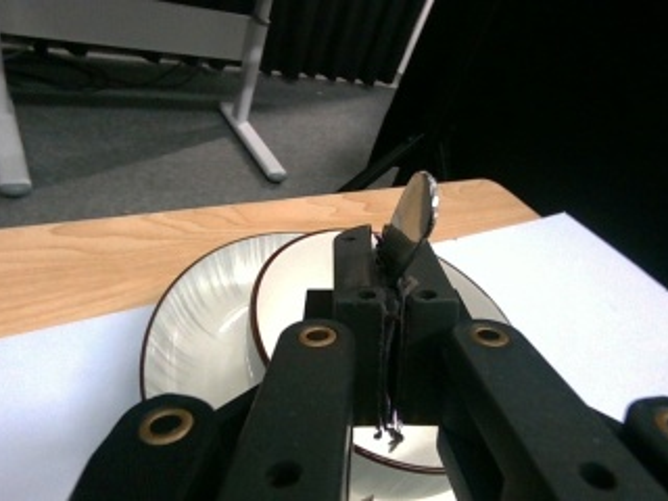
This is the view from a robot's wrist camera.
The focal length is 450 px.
**Next, the distance between the bowl located at [295, 287] and the surface at [443, 241]. Give it in centimeters.**
22 cm

**Quick sanity check: the surface at [205, 193] more than 300 cm out from the camera?**
No

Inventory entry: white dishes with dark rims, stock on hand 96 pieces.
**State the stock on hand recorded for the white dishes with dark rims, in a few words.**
96 pieces

**Check whether the distance from the camera to the bowl located at [295, 287] is below 8 cm.**
No

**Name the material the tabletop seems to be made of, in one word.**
Wood

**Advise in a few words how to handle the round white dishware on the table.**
Grip gently; it may chip.

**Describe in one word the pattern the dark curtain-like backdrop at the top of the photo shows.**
Pleated

**Looking at this photo, what's the depth of the surface at [205, 287]? Give it in centimeters.**
22 cm

